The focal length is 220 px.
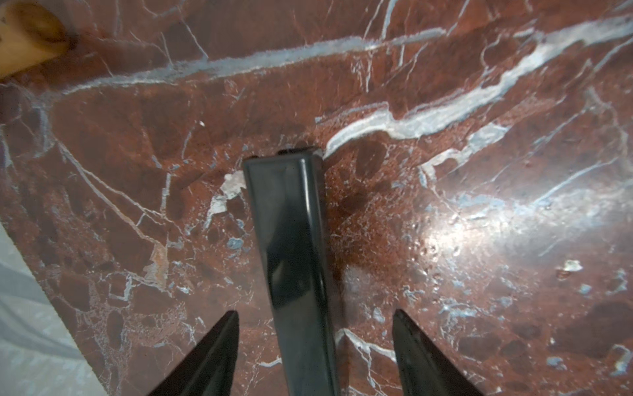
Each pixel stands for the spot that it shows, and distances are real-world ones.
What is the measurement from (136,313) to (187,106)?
153 mm

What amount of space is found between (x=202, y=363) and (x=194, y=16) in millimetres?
136

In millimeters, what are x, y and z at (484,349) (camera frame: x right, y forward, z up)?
(86, 113, -73)

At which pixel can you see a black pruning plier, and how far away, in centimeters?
[291, 240], 8.1 centimeters

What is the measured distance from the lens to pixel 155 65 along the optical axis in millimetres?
117

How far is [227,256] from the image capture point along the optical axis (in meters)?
0.14

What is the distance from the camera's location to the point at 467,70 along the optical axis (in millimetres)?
87

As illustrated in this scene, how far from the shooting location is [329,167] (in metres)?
0.11

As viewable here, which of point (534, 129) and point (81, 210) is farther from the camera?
point (81, 210)

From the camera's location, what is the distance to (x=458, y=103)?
0.297 ft

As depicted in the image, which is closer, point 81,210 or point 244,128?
point 244,128

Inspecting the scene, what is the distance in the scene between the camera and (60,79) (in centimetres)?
13.3

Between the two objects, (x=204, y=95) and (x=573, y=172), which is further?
(x=204, y=95)

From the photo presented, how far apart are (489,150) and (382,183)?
4.4 centimetres

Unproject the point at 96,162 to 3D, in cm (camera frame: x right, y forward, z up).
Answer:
(-14.0, 14.2, 2.0)

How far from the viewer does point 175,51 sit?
0.11 m

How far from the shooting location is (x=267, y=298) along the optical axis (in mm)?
136

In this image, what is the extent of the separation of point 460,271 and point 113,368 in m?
0.28
